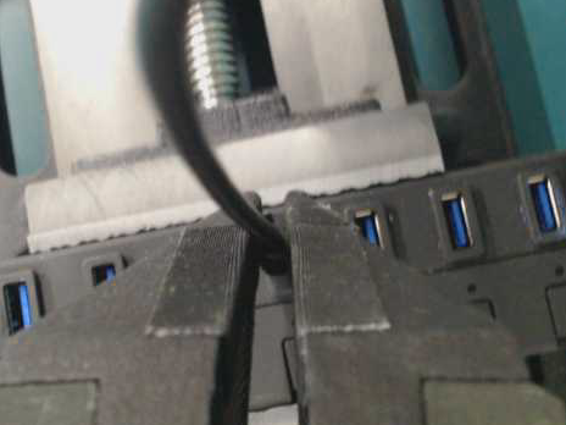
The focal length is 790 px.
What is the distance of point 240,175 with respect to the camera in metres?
0.191

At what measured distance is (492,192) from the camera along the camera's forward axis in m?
0.188

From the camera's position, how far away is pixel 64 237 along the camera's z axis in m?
0.191

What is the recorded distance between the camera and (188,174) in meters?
0.192

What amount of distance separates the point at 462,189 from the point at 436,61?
74 millimetres

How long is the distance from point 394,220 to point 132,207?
0.063 m

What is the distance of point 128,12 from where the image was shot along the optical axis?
0.223m

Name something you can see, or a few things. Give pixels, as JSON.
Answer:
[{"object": "USB", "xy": [264, 241]}]

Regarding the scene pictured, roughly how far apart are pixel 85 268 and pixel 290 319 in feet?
0.163

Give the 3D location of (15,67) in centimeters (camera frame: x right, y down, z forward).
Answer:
(-8.6, -4.7, 25.6)

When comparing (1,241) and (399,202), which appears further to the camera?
(1,241)

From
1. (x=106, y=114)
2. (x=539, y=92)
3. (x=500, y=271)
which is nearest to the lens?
(x=500, y=271)

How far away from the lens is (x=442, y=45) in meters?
0.249

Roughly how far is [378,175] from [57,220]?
78 mm

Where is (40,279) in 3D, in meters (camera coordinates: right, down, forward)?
(-0.057, 0.016, 0.188)

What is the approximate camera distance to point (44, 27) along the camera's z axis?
22.5 cm

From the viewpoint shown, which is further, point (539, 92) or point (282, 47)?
point (539, 92)

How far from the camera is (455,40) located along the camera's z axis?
0.811 feet
